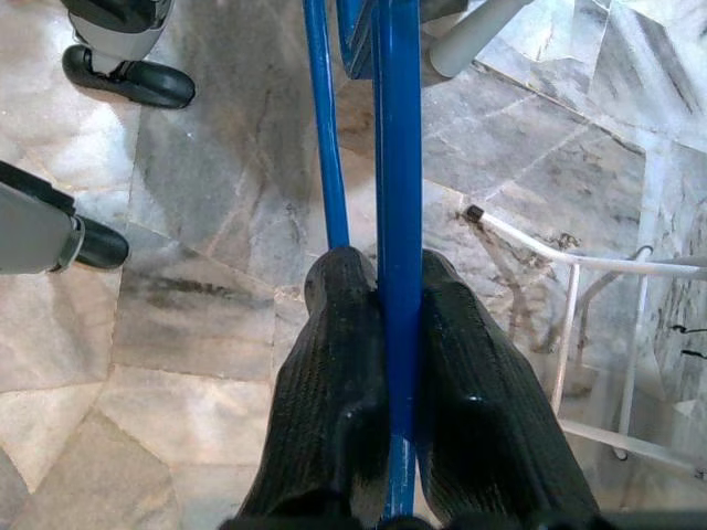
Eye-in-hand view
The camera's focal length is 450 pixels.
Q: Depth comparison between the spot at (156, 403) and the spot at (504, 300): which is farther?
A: The spot at (504, 300)
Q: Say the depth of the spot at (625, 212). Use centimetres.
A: 115.4 cm
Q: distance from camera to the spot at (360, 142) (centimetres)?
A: 87.4 cm
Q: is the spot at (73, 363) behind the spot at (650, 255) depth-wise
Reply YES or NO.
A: NO
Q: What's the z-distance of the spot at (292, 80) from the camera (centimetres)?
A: 82.3 cm
